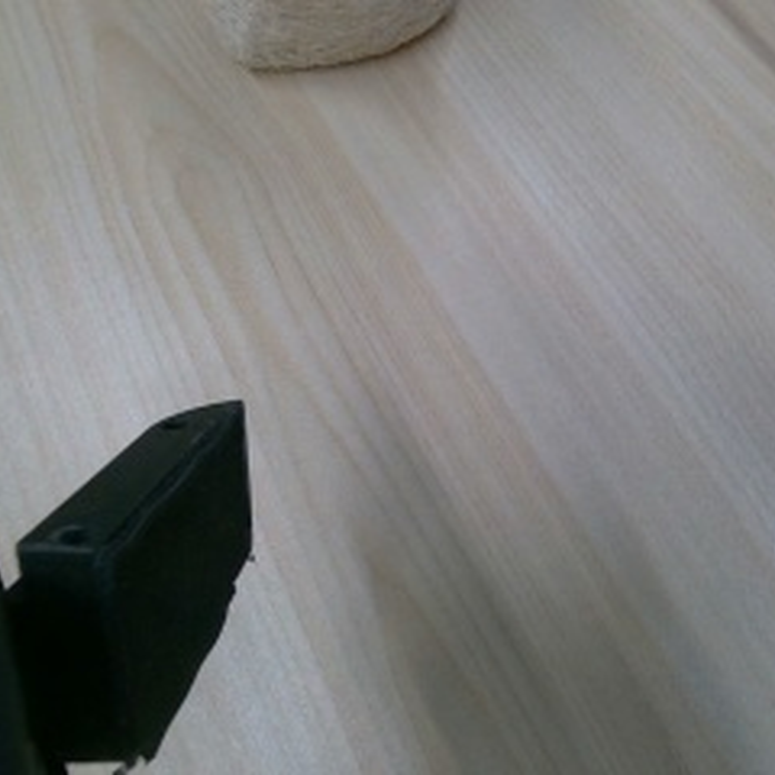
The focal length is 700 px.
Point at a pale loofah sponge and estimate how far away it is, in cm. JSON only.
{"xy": [285, 33], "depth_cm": 16.5}
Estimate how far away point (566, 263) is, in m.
0.154
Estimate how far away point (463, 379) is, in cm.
14.8
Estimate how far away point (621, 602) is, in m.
0.132
